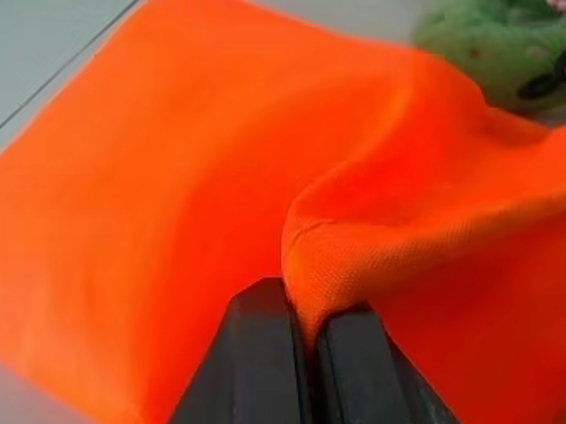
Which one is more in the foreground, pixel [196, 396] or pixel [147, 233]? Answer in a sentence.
Comparing pixel [196, 396] with pixel [147, 233], the nearer to the camera is pixel [196, 396].
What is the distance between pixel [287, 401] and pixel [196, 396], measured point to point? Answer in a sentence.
The Euclidean distance from pixel [287, 401] to pixel [196, 396] measures 1.0 cm.
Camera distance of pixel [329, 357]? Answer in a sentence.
Along the camera's viewing axis, pixel [329, 357] is 7.4 cm out.
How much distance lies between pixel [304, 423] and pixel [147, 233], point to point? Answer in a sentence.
Pixel [304, 423] and pixel [147, 233] sit about 8.9 cm from each other.
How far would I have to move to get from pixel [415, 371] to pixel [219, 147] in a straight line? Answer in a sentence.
distance from pixel [415, 371] to pixel [219, 147] is roughly 9.4 cm
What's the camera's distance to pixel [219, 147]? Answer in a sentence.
From the viewpoint of this photo, pixel [219, 147] is 15.7 cm away.
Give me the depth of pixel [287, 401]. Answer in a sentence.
Looking through the camera, pixel [287, 401] is about 6.8 cm away.
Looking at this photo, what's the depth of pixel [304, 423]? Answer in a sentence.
The camera's distance to pixel [304, 423] comes out to 6.7 cm.
